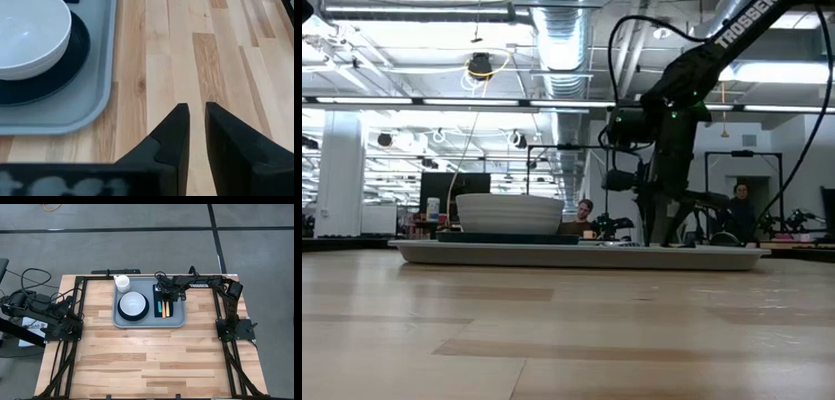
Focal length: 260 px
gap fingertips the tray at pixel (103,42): 37cm
